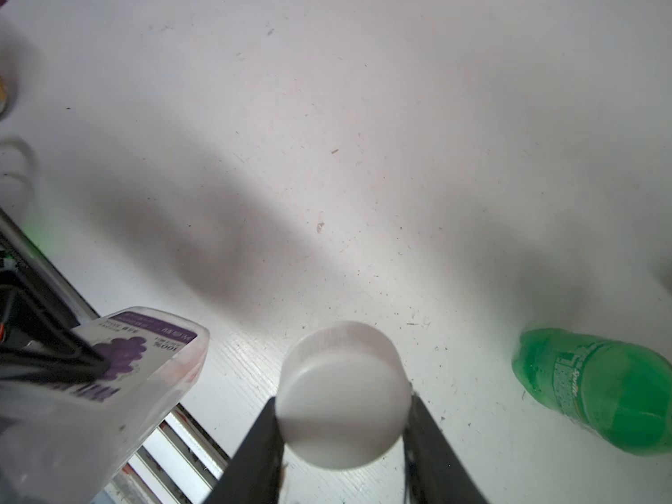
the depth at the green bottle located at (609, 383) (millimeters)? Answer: 189mm
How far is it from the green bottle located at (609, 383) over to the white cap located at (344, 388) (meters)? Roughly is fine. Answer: 0.21m
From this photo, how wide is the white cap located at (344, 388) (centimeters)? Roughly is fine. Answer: 4cm
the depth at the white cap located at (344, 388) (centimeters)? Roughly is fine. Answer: 8cm
